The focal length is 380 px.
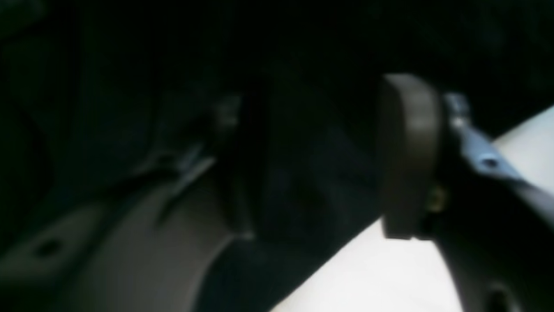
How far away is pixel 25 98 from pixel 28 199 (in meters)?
0.05

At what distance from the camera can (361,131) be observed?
0.586 feet

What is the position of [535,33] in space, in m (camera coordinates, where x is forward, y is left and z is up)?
(0.163, -0.124, 0.058)

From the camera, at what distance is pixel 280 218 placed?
0.18 metres

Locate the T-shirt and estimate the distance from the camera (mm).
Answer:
[155, 12], 176 mm

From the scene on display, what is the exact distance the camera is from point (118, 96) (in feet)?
0.60

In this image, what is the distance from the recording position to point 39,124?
0.616 feet

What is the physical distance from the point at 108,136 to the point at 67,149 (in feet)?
0.07

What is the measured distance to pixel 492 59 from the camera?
0.548 feet

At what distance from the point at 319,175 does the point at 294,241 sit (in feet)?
0.11

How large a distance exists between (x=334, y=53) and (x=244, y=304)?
12.8 centimetres

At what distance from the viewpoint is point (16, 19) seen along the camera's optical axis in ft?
0.58

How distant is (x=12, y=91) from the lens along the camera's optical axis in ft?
0.61

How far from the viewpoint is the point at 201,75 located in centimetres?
17.9

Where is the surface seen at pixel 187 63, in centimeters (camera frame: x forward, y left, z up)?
(17.9, 4.0, 4.3)
